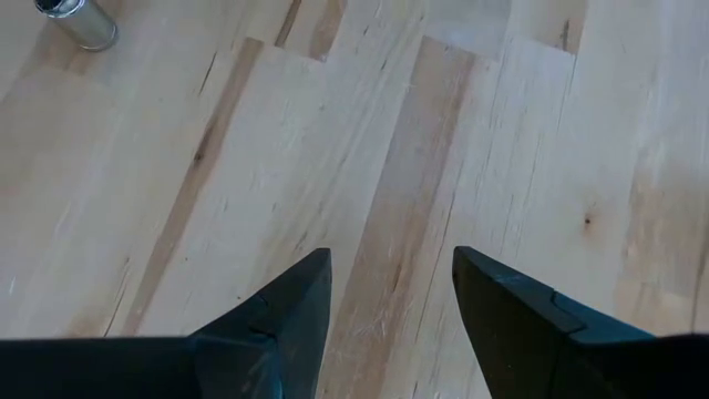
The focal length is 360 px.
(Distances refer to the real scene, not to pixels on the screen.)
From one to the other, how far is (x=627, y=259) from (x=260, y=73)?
0.211 m

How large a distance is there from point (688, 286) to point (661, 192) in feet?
0.165

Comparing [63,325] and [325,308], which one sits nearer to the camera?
[325,308]

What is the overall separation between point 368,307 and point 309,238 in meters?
0.042

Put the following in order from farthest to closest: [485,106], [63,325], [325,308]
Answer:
[485,106] → [63,325] → [325,308]

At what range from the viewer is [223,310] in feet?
0.522

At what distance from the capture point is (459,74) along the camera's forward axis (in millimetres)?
191

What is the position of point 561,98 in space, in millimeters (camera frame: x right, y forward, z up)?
(110, 195, 57)

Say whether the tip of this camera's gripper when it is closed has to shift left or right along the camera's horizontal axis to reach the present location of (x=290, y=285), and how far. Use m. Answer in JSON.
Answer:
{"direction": "left", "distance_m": 0.026}

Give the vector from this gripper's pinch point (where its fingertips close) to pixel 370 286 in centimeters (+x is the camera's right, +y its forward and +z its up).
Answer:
(-0.6, 5.9, -2.1)

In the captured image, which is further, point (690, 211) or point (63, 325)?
point (690, 211)

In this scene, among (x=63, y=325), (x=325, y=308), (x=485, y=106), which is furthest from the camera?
(x=485, y=106)

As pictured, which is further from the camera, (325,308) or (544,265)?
(544,265)

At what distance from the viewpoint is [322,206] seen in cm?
17.2

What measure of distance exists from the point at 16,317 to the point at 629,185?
299 mm

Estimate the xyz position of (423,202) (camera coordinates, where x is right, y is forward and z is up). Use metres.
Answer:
(0.031, 0.177, 0.000)

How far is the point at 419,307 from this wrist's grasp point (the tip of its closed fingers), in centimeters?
6.9

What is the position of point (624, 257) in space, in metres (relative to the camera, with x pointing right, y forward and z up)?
(0.137, 0.184, -0.029)

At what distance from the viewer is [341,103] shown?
0.181 metres

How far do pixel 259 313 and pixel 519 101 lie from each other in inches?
7.07

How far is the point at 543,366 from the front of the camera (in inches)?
2.47

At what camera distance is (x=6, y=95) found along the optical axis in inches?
6.48

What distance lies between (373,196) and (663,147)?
165 mm

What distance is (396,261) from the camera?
0.171 meters

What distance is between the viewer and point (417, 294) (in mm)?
170

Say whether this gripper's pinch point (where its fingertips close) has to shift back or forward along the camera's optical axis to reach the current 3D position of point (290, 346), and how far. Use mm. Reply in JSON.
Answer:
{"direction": "back", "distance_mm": 43}

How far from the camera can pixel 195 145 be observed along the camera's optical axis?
0.170 metres
